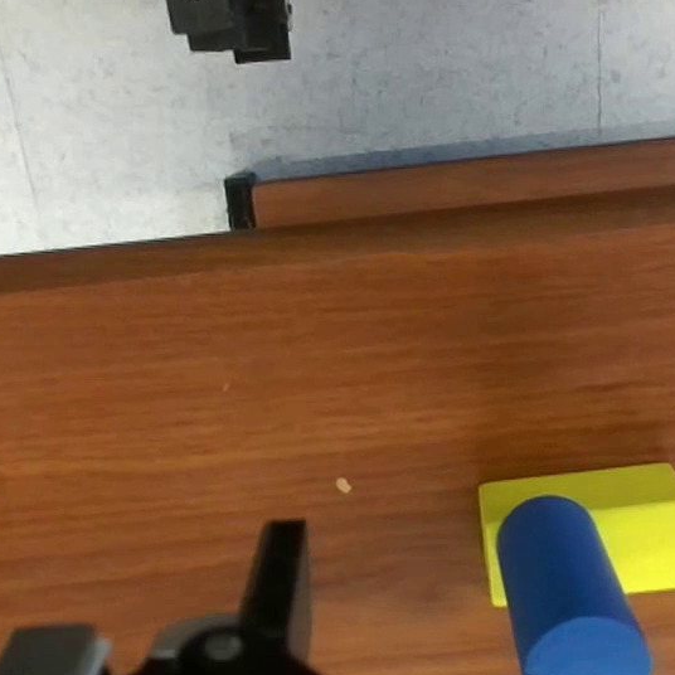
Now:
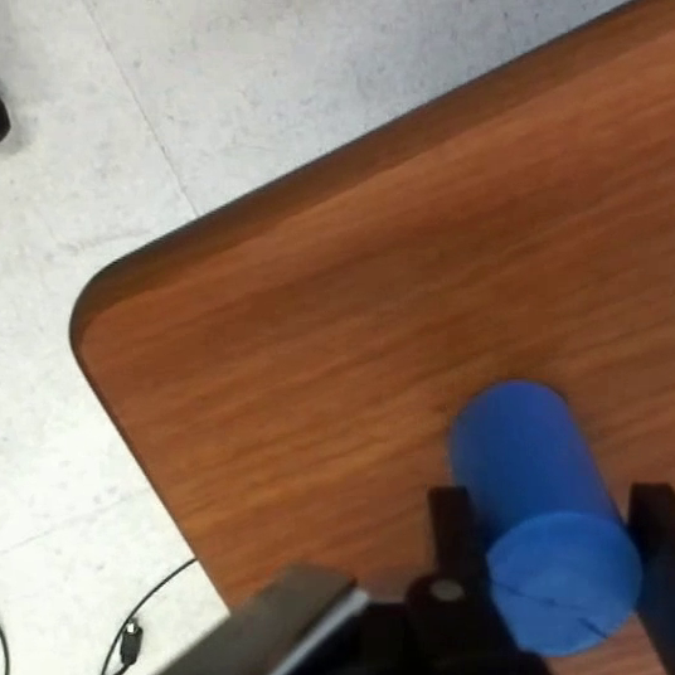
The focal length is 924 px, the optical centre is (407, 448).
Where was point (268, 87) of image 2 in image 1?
[125, 64]
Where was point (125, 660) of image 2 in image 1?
out of view
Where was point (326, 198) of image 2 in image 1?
out of view
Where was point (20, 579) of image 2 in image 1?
out of view
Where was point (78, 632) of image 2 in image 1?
out of view
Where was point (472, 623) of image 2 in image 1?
on the gripper
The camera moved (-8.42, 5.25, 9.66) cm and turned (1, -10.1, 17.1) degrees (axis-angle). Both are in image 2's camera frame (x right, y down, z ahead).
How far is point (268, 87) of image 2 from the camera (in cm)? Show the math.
Match in image 1: (125, 64)
Lens distortion: small
With the camera's turn undone = (125, 64) rotated by (-1, 10.1, -17.1) degrees = (203, 171)
Disparity in y = 171 - 87 = 84 px
Pixels from centre = 171 - 448 = -277 px
Depth = (focal length * move down - pixels from centre * move ahead) / disparity = (924 * 5.25 - (-277) * 9.66) / 84 = (4851 - (-2675.82)) / 84 = 7526.82 / 84 = 89.6 cm
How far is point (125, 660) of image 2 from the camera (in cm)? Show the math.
Match in image 1: out of view, so can't triangulate
Estimated depth: about 119.6 cm
